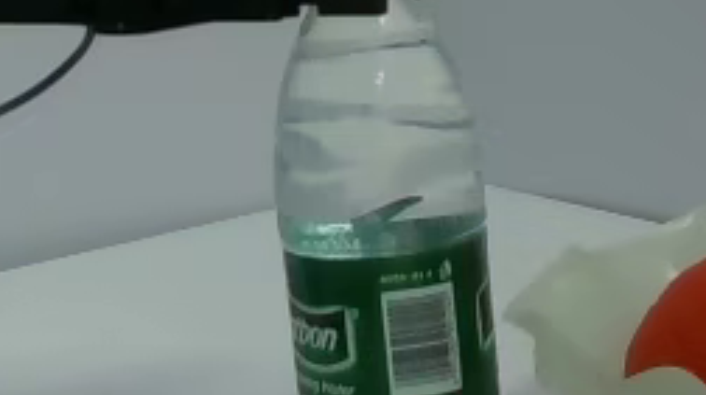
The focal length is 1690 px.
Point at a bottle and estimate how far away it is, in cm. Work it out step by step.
Pixel: (379, 163)
Edge pixels: (282, 234), (483, 219)
Size in the image = sqrt((483 - 282)^2 + (234 - 219)^2) = 202 px
Real size: about 5.7 cm
Distance from the camera = focal length * real size / size in the image = 1690 * 5.7 / 202 = 47.7 cm
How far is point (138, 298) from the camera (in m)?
0.83
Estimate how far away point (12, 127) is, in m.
0.93
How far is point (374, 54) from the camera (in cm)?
47.1
